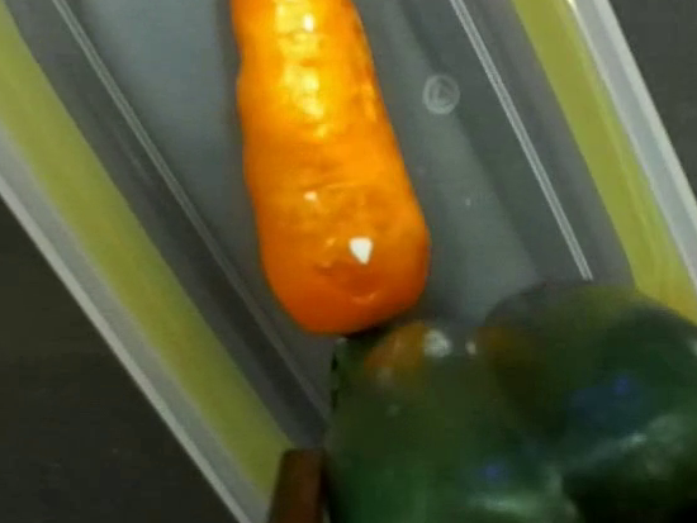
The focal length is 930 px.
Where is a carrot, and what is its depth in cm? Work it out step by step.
Pixel: (341, 228)
Edges: (243, 146), (386, 118)
Apparent size = √((386 - 243)² + (146 - 118)²) = 146 px
Physical size ≈ 3.2 cm
Depth = focal length × physical size / apparent size = 930 × 3.2 / 146 = 20.4 cm
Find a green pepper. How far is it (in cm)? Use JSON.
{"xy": [578, 513], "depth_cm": 12.2}
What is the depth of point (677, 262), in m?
0.255
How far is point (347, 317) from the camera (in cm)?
21.1
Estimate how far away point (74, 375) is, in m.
0.257
